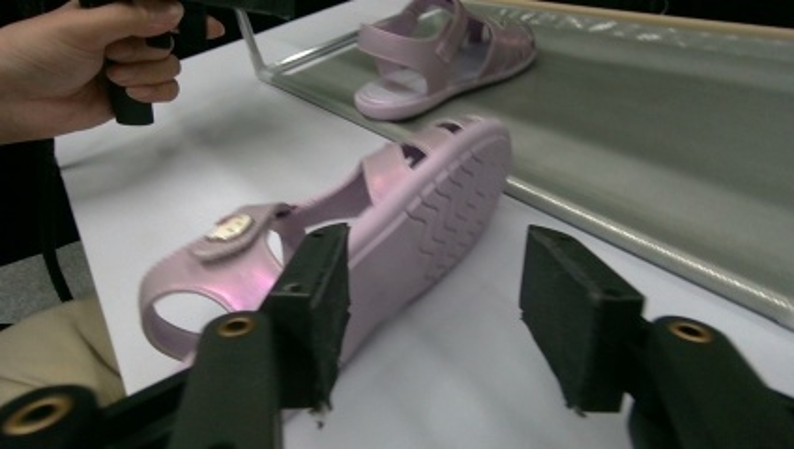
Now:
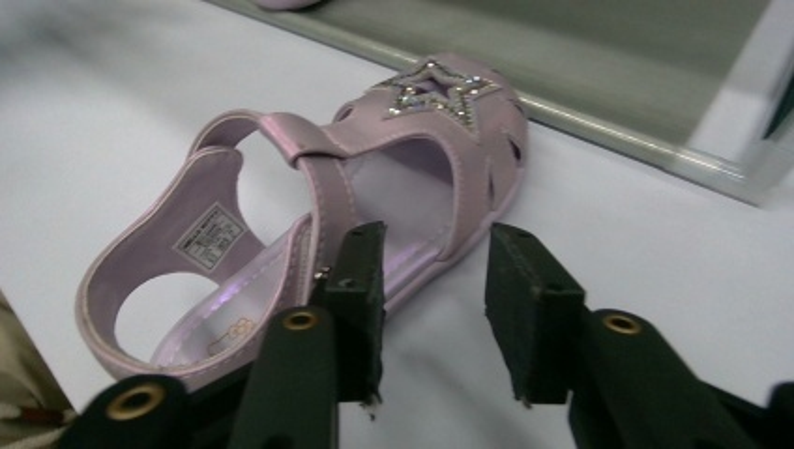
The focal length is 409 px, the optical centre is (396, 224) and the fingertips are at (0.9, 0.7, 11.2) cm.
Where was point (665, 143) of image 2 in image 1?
[778, 294]
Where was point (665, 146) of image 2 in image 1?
[778, 298]
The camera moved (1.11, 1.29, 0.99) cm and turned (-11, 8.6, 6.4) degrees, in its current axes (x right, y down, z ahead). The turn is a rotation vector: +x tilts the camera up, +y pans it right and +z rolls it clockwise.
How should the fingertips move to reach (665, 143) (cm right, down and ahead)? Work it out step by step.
Same point in image 1: (778, 294)
Lens distortion: small
Corrected for the turn = (778, 294) rotated by (11, -8.6, -6.4) degrees = (676, 177)
Disparity in y = 177 − 143 = 34 px
Pixels from centre = 177 − 224 = -47 px
Depth = (focal length × move down − pixels from centre × move ahead) / disparity = (409 × 1.29 − (-47) × 0.99) / 34 = (527.61 − (-46.53)) / 34 = 574.14 / 34 = 16.9 cm
Right of the camera ≈ 11.3 cm
Down from the camera ≈ -3.4 cm
From the fingertips = (right, down, depth) − fingertips = (11.3, -3.4, 16.9) − (0.9, 0.7, 11.2) = (10.4, -4.1, 5.7) cm
Between the fingers? no
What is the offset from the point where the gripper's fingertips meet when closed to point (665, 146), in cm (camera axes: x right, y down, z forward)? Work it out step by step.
Same point in image 1: (778, 298)
Lens distortion: small
Corrected for the turn = (778, 298) rotated by (11, -8.6, -6.4) degrees = (676, 180)
Disparity in y = 180 − 146 = 34 px
Pixels from centre = 180 − 224 = -44 px
Depth = (focal length × move down − pixels from centre × move ahead) / disparity = (409 × 1.29 − (-44) × 0.99) / 34 = (527.61 − (-43.56)) / 34 = 571.17 / 34 = 16.8 cm
Right of the camera ≈ 11.2 cm
Down from the camera ≈ -3.2 cm
From the fingertips = (right, down, depth) − fingertips = (11.2, -3.2, 16.8) − (0.9, 0.7, 11.2) = (10.3, -3.9, 5.6) cm
Between the fingers? no
